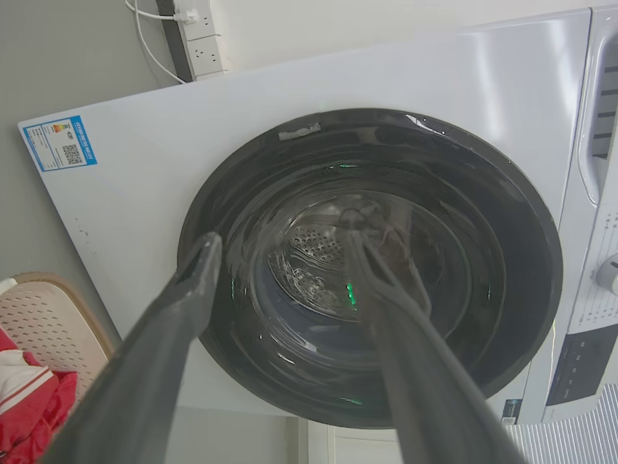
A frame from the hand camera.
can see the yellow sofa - No.
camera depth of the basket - 38 centimetres.
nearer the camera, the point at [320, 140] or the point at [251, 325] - The point at [320, 140].
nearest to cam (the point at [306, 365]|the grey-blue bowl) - Not in the image.
